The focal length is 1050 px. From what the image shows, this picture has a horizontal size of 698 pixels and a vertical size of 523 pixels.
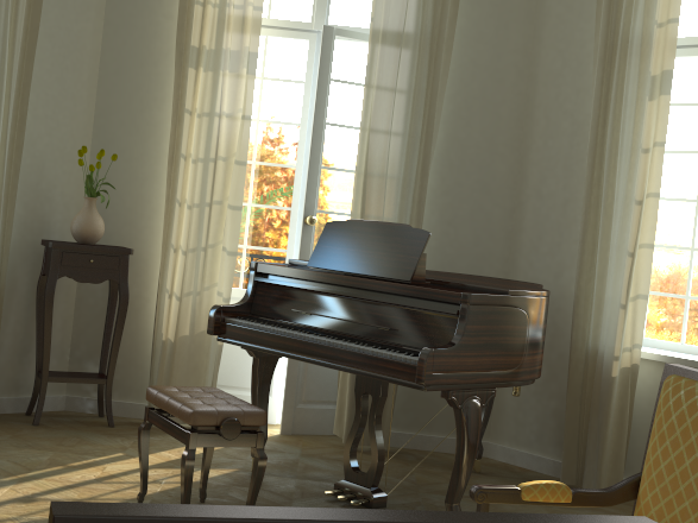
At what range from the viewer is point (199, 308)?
676 centimetres

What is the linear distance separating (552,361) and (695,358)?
0.90 m

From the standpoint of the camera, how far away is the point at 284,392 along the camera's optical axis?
22.6ft

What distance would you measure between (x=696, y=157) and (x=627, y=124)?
536mm

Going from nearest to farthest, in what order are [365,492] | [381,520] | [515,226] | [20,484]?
[381,520]
[20,484]
[365,492]
[515,226]

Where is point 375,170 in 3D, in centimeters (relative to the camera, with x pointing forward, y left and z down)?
(666, -16, -58)

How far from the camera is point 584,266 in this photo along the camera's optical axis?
20.6ft

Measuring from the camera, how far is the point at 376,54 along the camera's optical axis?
6689 millimetres

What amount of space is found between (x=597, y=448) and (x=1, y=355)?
366 cm

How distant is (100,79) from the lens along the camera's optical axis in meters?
6.85

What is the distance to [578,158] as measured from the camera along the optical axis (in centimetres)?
659

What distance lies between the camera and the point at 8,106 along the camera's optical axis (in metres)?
6.22

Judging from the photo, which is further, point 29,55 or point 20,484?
point 29,55

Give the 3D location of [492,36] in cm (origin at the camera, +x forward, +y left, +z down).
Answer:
(687, -93, -147)

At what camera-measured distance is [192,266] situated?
6.71 meters

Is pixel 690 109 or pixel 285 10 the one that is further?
pixel 285 10

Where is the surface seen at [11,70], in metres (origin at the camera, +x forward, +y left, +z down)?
(6.21, 2.02, -1.14)

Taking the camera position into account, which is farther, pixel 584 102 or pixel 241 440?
pixel 584 102

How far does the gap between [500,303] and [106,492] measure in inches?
81.9

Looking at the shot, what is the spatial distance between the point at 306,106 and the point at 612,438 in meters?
2.94

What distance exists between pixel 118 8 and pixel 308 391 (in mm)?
2813

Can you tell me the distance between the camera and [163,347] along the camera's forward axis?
6.69 m

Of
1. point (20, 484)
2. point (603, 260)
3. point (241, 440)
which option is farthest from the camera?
point (603, 260)
